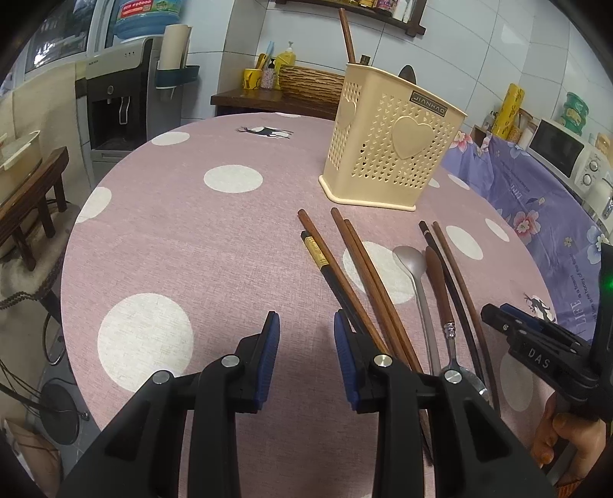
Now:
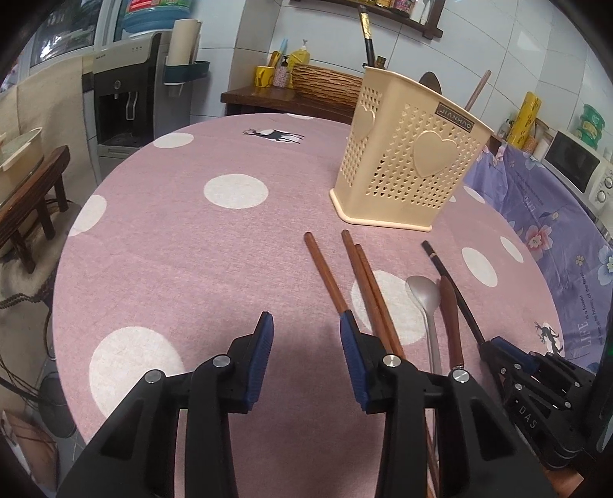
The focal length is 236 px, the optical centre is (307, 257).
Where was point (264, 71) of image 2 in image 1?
[252, 73]
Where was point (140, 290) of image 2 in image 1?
[148, 263]
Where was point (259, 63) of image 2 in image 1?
[246, 66]
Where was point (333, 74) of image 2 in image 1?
[319, 74]
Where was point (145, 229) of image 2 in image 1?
[151, 212]
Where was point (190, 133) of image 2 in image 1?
[186, 132]
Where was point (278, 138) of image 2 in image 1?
[269, 134]
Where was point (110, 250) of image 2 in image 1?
[118, 232]
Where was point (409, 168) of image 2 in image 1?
[390, 151]
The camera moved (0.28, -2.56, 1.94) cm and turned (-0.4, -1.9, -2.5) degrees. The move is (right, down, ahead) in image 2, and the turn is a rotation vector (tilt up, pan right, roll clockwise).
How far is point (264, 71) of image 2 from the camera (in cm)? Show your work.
Same point in image 1: (252, 73)
Lens distortion: too large to triangulate
Depth by eye ≈ 78.5 cm
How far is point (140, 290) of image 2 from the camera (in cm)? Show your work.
Same point in image 1: (148, 263)
Lens distortion: too large to triangulate
Depth by eye ≈ 13.4 cm
